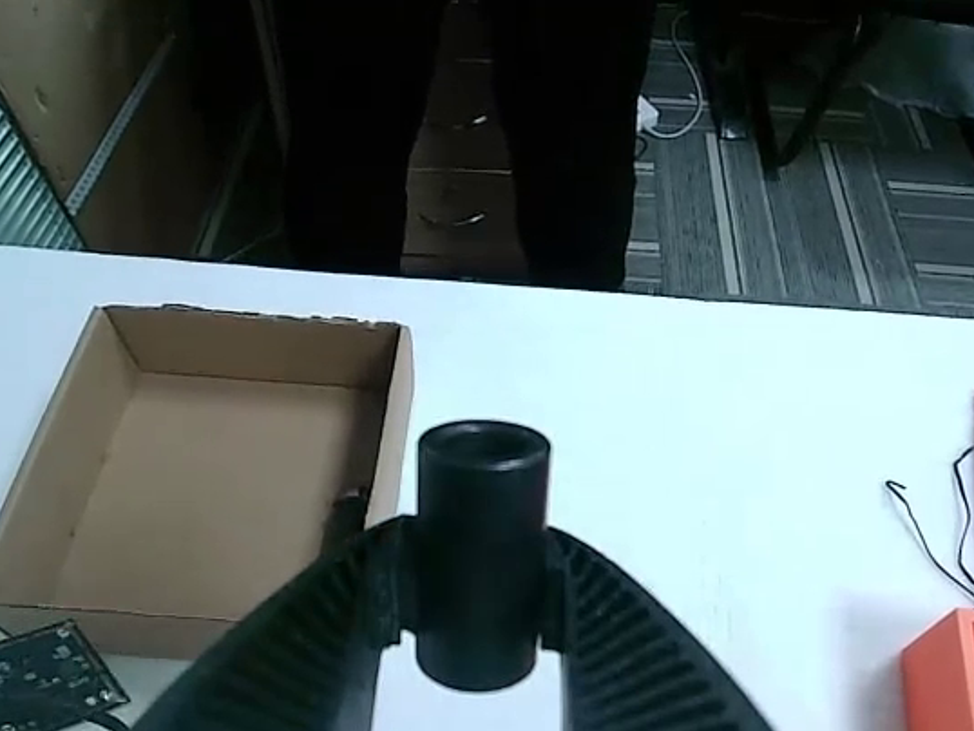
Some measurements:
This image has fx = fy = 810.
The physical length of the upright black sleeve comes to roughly 0.048 m.
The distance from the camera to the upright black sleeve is 0.134 m.
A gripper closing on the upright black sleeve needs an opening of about 0.024 m.
